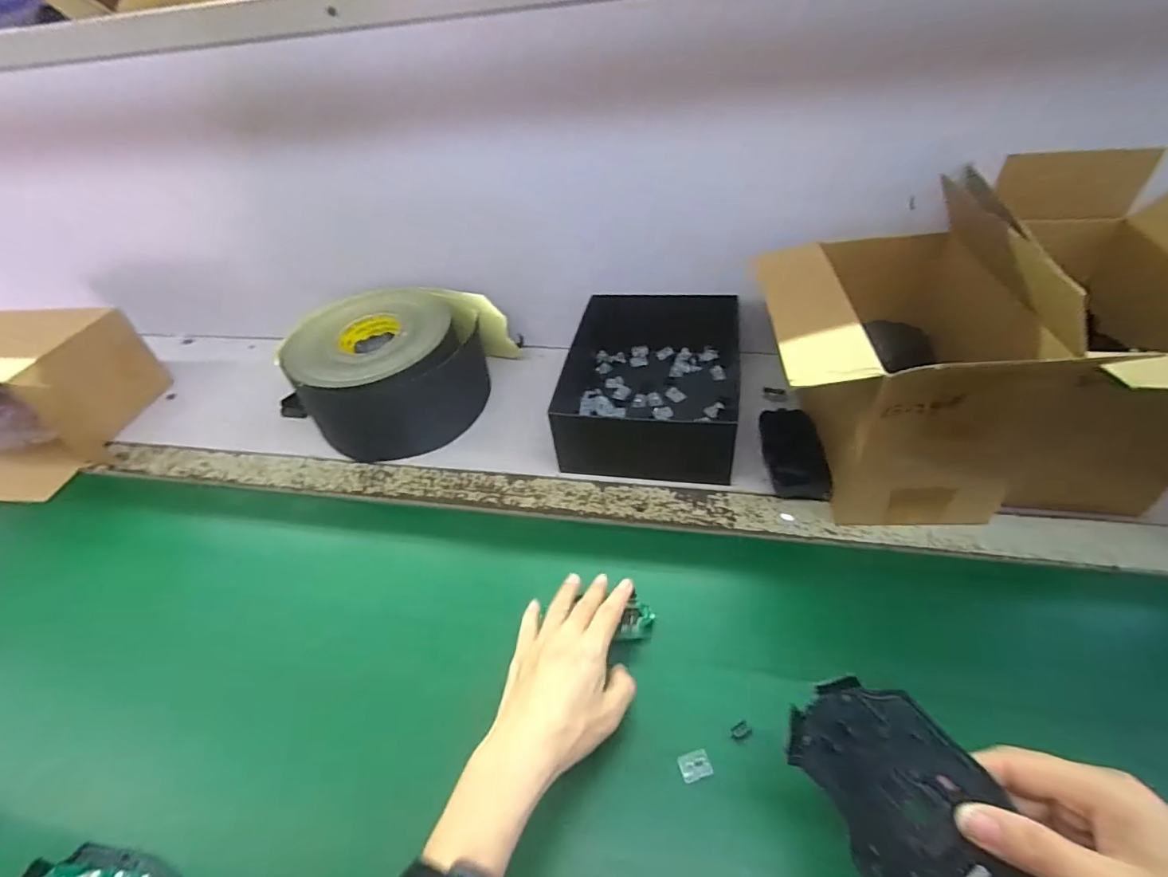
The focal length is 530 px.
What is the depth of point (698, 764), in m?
0.362
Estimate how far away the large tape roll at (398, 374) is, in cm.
66.5
